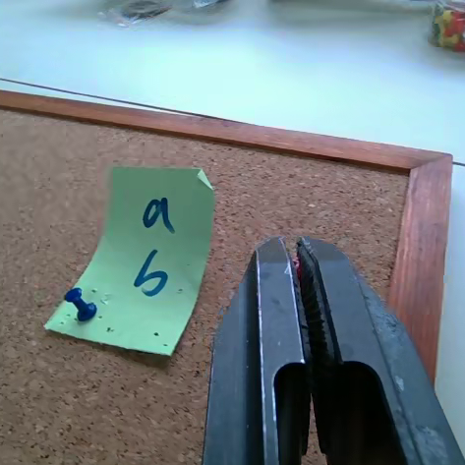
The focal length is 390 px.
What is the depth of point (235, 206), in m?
0.176
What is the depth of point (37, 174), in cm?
20.6
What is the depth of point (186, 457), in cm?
10.8
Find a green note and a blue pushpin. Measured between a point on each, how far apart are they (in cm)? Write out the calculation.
Green note: at (139, 260), depth: about 15.5 cm
Blue pushpin: at (78, 304), depth: about 13.7 cm
Difference in the image plane: about 2.2 cm
Depth difference = 15.5 - 13.7 = 1.8 cm
Straight-line distance = sqrt(difference in the image plane^2 + depth difference^2) = sqrt(2.2^2 + 1.8^2) = 2.8 cm
